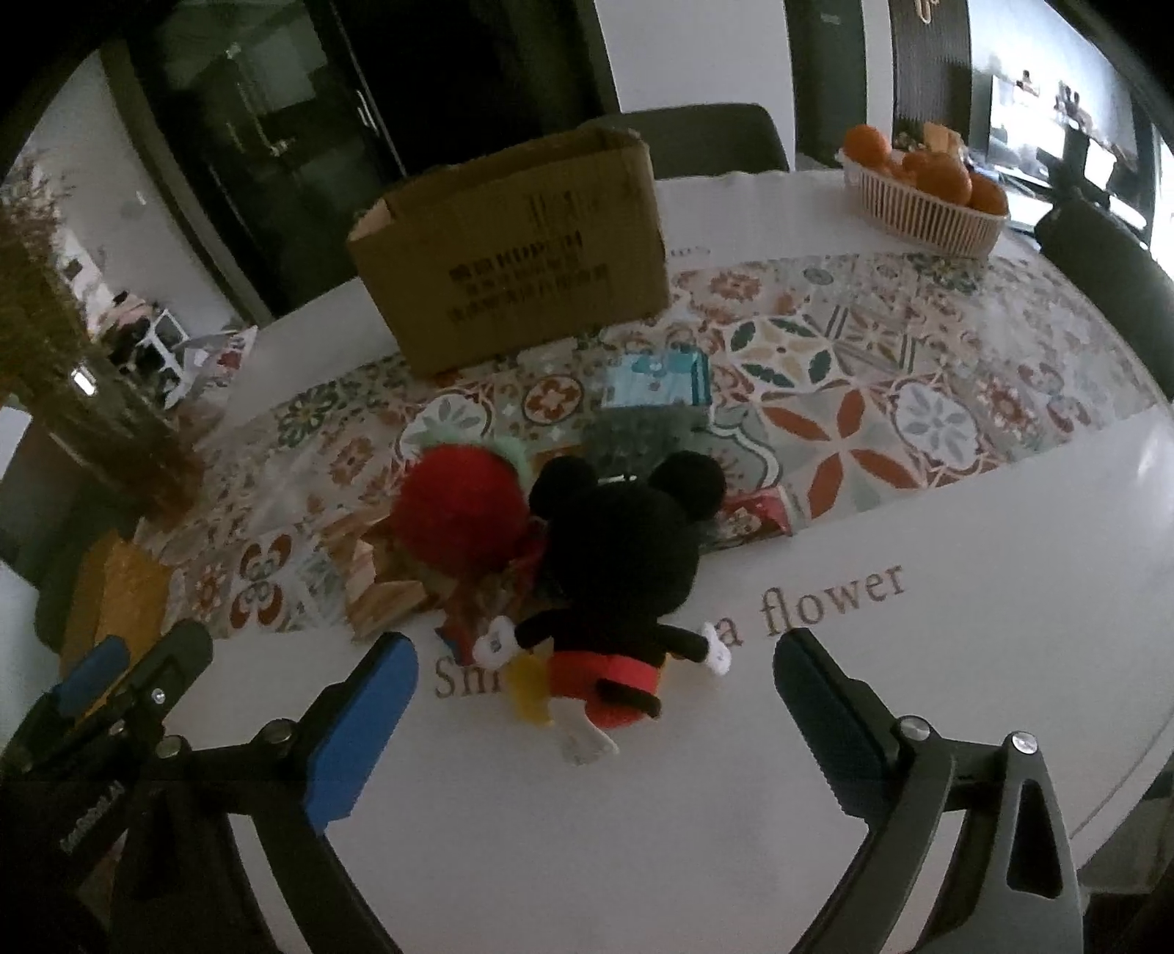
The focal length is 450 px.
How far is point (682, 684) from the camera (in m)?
0.214
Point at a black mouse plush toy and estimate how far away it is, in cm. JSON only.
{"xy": [621, 558], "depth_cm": 18.4}
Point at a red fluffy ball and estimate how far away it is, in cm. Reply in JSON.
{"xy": [462, 511], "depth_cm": 22.2}
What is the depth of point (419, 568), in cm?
26.7
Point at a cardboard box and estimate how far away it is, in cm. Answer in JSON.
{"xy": [532, 243], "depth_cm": 29.1}
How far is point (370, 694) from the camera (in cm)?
8.3
